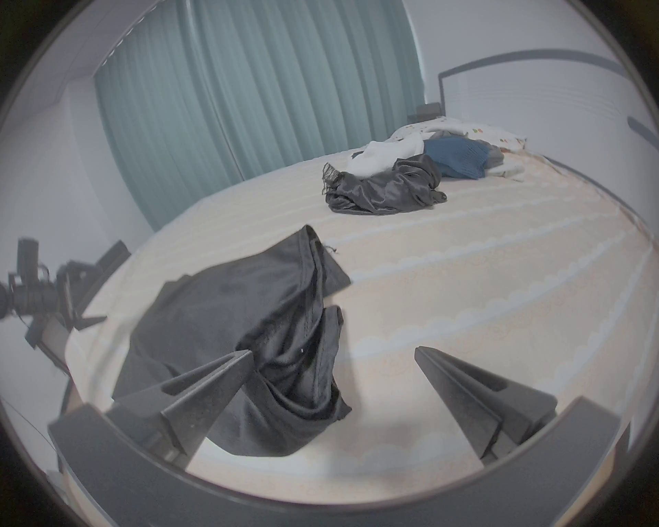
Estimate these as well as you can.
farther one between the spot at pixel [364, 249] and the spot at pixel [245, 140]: spot at pixel [245, 140]
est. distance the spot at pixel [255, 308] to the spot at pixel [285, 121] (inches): 62.8
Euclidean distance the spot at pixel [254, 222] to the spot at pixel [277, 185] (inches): 13.5
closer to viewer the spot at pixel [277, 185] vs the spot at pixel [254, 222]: spot at pixel [254, 222]
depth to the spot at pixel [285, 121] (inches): 46.1
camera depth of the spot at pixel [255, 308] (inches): 5.4
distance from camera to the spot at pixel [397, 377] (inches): 4.0
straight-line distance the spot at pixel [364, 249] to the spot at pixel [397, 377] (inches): 5.7
